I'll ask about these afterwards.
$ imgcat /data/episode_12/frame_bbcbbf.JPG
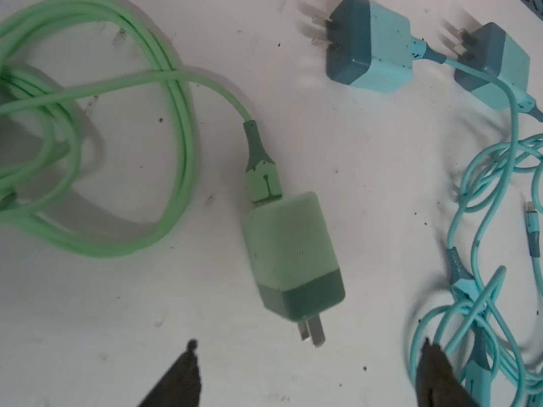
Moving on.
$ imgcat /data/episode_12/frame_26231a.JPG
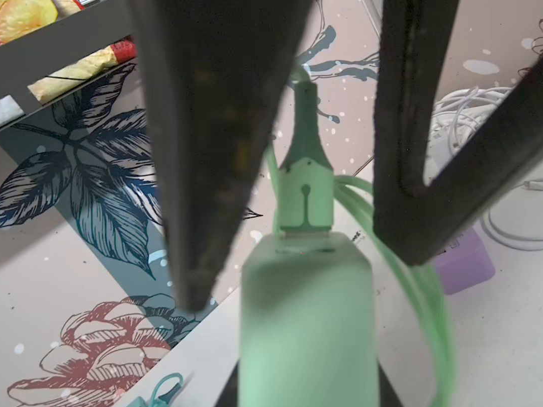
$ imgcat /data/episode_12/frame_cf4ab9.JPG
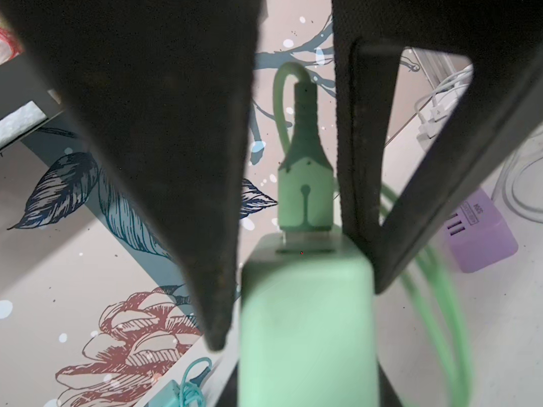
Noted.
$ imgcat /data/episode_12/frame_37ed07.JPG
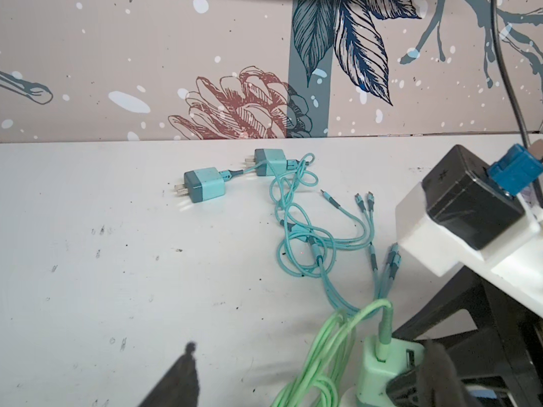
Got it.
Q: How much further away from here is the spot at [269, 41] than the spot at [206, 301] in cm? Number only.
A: 23.0
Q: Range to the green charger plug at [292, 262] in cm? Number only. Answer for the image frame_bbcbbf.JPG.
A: 13.4
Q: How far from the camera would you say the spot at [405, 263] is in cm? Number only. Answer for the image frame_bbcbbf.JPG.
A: 20.0
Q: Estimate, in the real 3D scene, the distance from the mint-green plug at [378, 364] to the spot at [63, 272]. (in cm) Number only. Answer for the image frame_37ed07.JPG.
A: 32.3
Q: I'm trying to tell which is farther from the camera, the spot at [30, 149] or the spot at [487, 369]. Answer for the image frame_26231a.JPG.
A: spot at [30, 149]
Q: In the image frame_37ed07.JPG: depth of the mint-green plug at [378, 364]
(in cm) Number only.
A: 20.8
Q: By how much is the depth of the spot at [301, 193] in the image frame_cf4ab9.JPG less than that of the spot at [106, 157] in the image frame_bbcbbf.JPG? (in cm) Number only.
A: 7.1
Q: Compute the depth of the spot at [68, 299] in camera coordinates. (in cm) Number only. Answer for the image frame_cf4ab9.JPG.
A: 52.0
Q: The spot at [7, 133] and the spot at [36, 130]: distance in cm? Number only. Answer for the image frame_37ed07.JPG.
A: 4.3
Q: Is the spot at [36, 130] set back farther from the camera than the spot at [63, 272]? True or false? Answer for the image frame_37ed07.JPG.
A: True
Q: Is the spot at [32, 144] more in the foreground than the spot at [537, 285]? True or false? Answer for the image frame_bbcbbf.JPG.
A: True
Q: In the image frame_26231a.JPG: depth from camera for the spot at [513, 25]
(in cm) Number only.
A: 48.8
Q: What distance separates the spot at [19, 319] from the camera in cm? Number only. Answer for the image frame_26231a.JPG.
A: 49.0
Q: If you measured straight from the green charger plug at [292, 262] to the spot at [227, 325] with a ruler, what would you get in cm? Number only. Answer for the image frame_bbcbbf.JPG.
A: 5.1
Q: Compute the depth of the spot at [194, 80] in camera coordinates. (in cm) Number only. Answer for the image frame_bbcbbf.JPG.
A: 16.2
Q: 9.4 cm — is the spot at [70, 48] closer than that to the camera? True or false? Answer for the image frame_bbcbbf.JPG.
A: False
